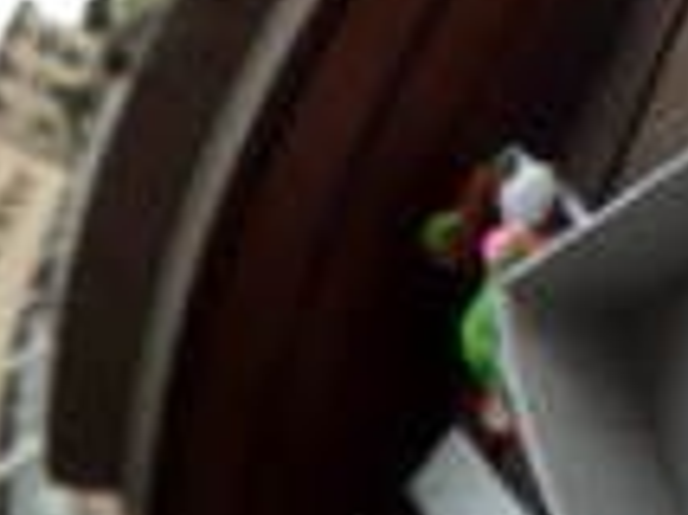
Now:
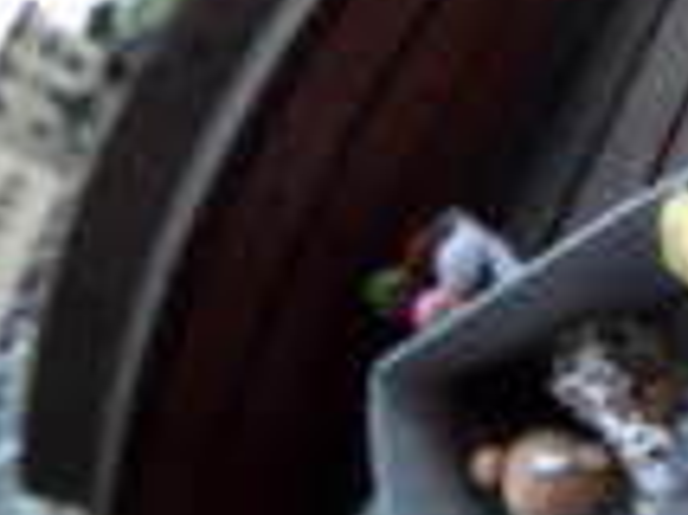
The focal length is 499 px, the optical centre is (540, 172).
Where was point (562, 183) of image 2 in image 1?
[620, 123]
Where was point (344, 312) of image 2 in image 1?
[395, 260]
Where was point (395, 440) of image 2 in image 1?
[534, 367]
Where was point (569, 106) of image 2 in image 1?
[621, 44]
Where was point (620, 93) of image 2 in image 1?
[675, 29]
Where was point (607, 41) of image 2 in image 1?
out of view
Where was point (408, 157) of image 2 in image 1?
[458, 101]
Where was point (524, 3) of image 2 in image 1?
out of view
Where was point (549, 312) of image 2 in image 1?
out of view
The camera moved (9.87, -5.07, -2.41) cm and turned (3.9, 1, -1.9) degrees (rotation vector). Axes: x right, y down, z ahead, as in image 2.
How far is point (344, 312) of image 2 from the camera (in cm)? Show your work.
Match in image 1: (395, 260)
Lens distortion: too large to triangulate
Estimated depth ≈ 98.7 cm
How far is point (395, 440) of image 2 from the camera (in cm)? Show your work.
Match in image 1: (534, 367)
Lens distortion: too large to triangulate
Estimated depth ≈ 38.5 cm
